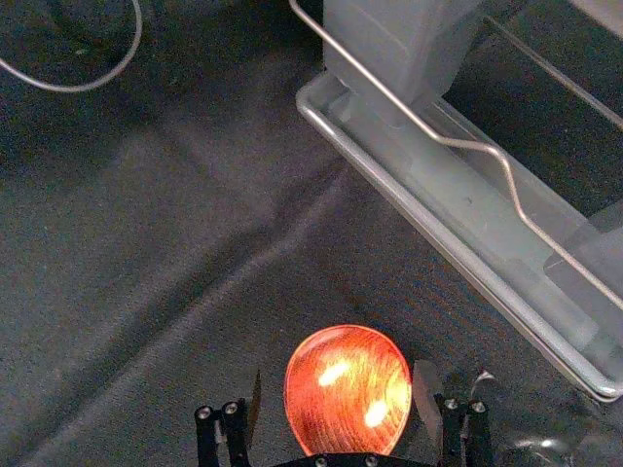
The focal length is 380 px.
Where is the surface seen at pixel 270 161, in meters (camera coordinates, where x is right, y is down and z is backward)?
(-0.026, -0.046, -0.241)

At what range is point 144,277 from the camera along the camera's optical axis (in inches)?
8.78

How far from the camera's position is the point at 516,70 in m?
0.253

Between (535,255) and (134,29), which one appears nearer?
(535,255)

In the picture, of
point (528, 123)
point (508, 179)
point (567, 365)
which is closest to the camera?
point (508, 179)

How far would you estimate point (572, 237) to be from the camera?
16.2 cm

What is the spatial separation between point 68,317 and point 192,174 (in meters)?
0.109

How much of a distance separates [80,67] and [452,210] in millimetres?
266

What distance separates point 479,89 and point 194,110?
188mm

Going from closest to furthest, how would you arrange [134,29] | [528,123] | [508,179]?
1. [508,179]
2. [528,123]
3. [134,29]

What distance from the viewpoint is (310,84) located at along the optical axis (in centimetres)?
23.2

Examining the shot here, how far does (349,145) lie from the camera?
0.740 feet

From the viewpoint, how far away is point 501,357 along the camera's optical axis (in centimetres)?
20.5

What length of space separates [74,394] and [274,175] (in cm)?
16.5

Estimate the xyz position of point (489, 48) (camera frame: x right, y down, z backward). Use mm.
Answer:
(121, -127, -258)

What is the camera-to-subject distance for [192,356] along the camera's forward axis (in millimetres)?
209

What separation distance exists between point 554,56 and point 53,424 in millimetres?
377

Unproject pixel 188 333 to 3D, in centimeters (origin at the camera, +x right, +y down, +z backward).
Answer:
(-6.8, 5.5, -21.3)

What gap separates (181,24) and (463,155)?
0.213 m

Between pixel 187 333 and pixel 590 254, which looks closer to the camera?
pixel 590 254

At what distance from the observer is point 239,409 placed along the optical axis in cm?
13.4

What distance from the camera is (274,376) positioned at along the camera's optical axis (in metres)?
0.205
